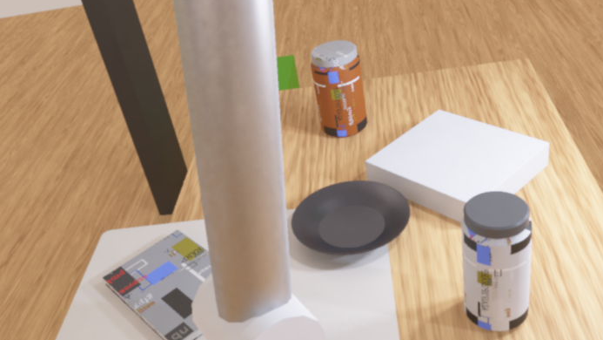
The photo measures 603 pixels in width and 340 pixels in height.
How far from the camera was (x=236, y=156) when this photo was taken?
1.653ft

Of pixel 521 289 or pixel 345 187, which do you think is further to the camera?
pixel 345 187

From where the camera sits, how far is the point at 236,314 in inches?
23.07

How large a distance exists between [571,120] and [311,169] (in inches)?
78.41

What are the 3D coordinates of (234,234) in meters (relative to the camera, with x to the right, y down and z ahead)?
(-0.057, 0.054, 0.539)

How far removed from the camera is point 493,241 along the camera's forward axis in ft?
2.063

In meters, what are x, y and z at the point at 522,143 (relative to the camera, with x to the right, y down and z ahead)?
(0.312, -0.037, 0.918)

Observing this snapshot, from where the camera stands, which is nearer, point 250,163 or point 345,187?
point 250,163

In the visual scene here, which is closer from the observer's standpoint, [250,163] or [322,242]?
[250,163]

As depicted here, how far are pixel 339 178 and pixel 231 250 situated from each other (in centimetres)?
46.0

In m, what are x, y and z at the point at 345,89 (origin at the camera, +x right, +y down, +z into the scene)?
(0.069, -0.129, 1.032)

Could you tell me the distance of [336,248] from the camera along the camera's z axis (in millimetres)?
845

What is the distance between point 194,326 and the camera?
75.9 cm

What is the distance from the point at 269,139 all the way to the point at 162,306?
0.376 m

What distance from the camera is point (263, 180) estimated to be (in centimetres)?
52.2

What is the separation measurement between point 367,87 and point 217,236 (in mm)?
735

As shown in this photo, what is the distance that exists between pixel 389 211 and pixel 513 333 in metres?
0.250

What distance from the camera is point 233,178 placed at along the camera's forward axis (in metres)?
0.513

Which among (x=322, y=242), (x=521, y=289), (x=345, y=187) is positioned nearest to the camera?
(x=521, y=289)

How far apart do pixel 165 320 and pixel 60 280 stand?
176.5cm

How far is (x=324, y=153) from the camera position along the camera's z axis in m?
1.057

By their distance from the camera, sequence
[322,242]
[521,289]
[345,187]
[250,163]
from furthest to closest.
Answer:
[345,187]
[322,242]
[521,289]
[250,163]

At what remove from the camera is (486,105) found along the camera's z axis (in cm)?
109.7
